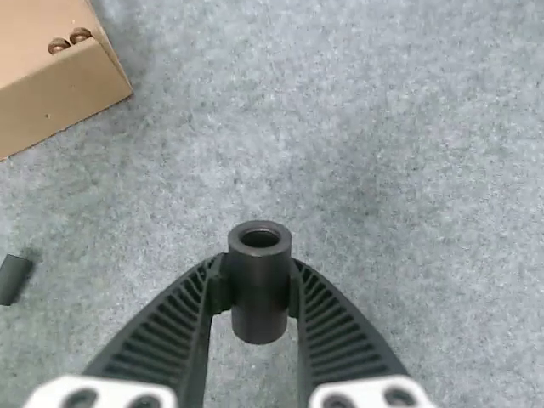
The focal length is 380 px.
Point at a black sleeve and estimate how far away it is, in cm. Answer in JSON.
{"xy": [259, 286], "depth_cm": 12.0}
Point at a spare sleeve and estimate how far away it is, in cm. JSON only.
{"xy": [14, 277], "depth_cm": 27.6}
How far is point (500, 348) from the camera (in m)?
0.268
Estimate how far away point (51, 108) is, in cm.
30.2
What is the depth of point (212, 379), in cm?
26.4
